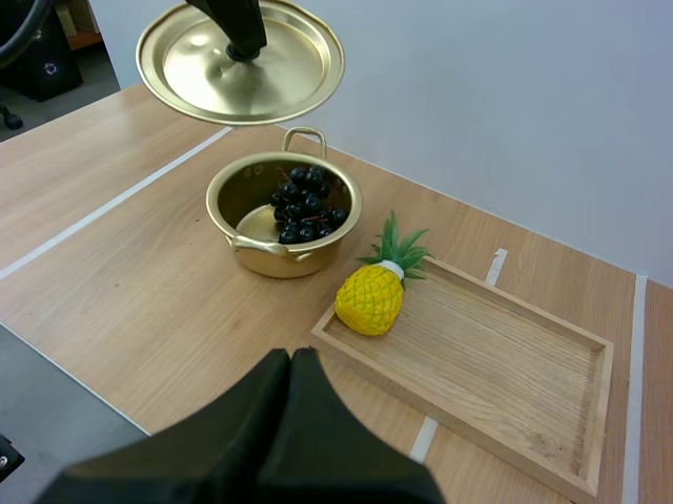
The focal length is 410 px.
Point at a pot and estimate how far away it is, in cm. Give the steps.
Pixel: (242, 189)
Edges: (255, 154), (325, 266)
Size in the image = √((325 - 255)² + (266 - 154)²) = 132 px
True size ≈ 15.9 cm
Depth = focal length × true size / size in the image = 410 × 15.9 / 132 = 49.4 cm
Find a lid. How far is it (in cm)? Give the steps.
Pixel: (190, 63)
Edges: (138, 63), (344, 63)
Size in the image = 344 - 138 = 206 px
True size ≈ 16.9 cm
Depth = focal length × true size / size in the image = 410 × 16.9 / 206 = 33.6 cm
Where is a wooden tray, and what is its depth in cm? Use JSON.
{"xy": [512, 377], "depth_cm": 38.7}
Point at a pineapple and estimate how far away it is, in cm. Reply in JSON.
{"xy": [368, 305], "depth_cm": 36.3}
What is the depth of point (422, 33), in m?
0.46
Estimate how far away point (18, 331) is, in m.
0.38
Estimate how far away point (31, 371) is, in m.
1.04
